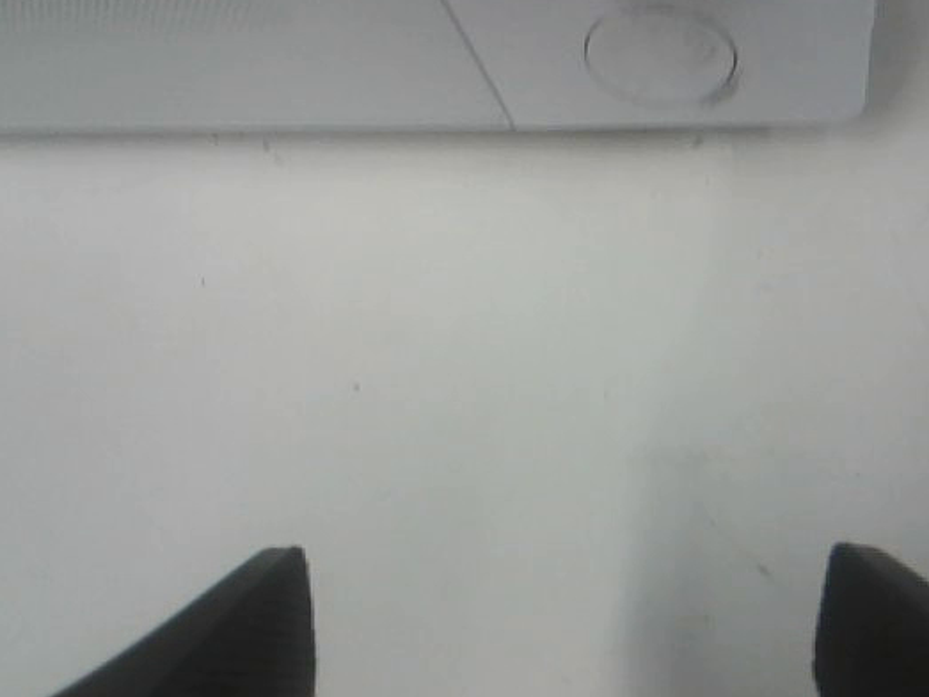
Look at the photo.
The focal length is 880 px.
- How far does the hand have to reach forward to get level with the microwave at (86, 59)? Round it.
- 16 centimeters
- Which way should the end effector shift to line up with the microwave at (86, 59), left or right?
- left
